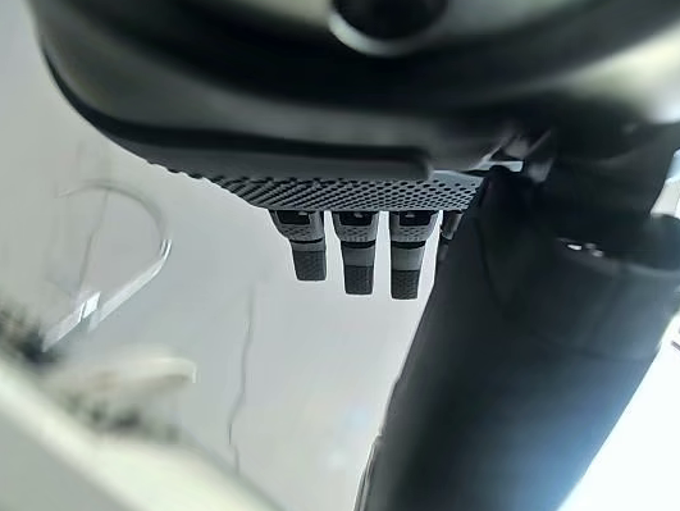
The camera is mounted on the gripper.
In this picture, how far from the camera is the point at (620,350)?
Answer:
~0.059 m
How far is the point at (384,209) from where the picture was taken?
Answer:
~0.111 m
Given 0.03 m, is the point at (608,219) nearer the camera than that? Write 1 for yes and 0 for no.
Answer:
0
Depth of the point at (142,196) from the viewer?
Answer:
~0.662 m
Now determine: the point at (123,197) or the point at (538,465), which is farther from the camera?
Answer:
the point at (123,197)
